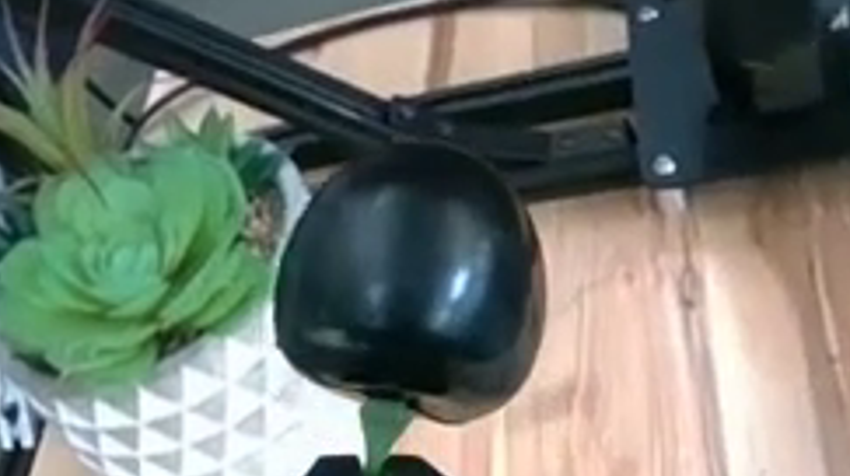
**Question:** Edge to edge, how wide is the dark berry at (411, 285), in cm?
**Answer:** 2.6

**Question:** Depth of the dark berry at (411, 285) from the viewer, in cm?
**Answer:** 10.5

